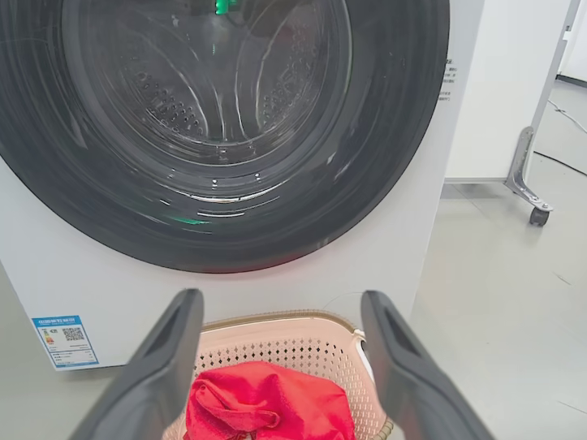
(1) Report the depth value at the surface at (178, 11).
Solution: From the lens, the surface at (178, 11) is about 16.9 in away.
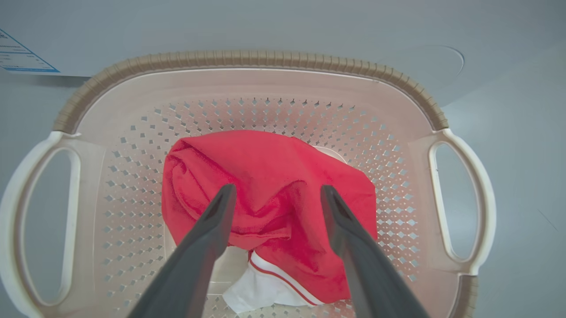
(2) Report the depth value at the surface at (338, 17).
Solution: From the lens, the surface at (338, 17) is about 7.8 in away.
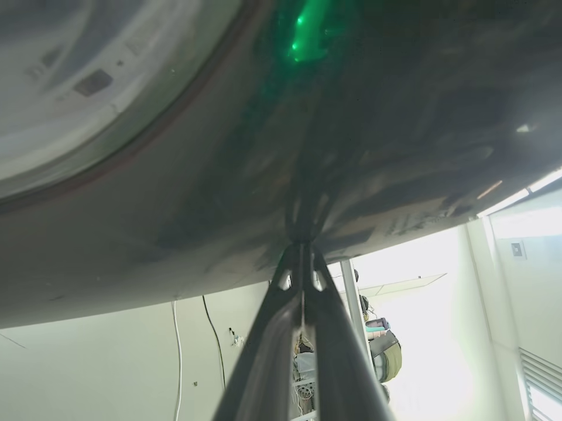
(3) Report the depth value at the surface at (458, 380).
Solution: From the lens, the surface at (458, 380) is about 117.0 in away.
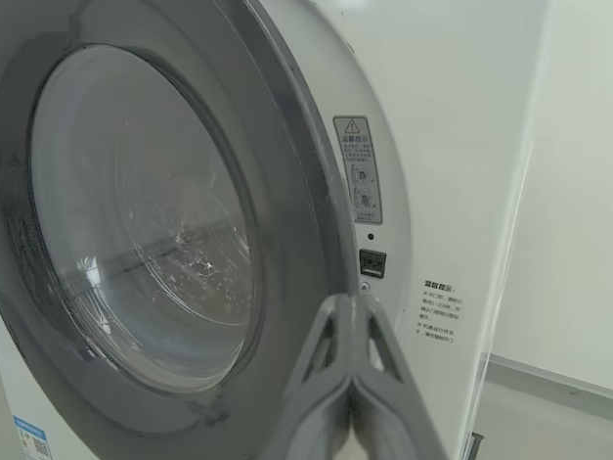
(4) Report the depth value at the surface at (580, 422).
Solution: From the lens, the surface at (580, 422) is about 34.5 in away.
